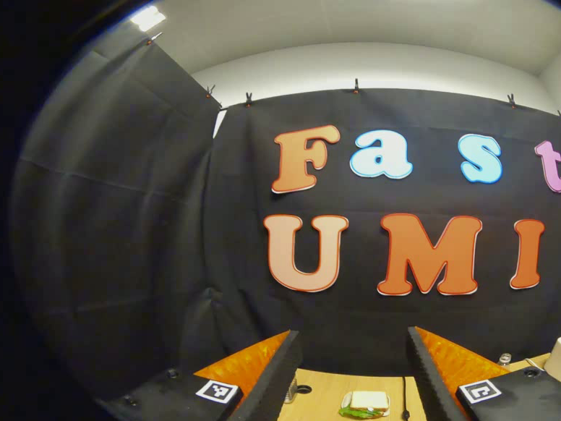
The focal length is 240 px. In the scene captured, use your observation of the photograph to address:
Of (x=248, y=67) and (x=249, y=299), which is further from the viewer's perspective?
(x=248, y=67)

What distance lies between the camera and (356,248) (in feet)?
1.814

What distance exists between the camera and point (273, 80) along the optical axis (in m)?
1.168

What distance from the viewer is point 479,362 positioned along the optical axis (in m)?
0.051

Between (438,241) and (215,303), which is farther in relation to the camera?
(215,303)

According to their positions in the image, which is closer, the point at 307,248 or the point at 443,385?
the point at 443,385

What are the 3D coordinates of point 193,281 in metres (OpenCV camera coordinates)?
(-0.322, 0.266, 0.732)

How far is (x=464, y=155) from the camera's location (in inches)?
18.11

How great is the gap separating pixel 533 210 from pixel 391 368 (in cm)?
73.7

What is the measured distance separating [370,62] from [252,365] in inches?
56.48

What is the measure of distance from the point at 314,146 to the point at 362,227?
314 mm

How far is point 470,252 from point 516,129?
51.1 centimetres

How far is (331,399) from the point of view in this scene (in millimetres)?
435

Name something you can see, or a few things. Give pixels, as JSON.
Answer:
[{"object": "sandwich", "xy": [364, 401]}]

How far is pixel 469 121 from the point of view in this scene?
0.472 m

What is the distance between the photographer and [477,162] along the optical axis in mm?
438

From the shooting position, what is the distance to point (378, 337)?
0.525 meters

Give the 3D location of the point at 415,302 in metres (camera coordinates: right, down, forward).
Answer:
(0.345, 0.283, 0.482)
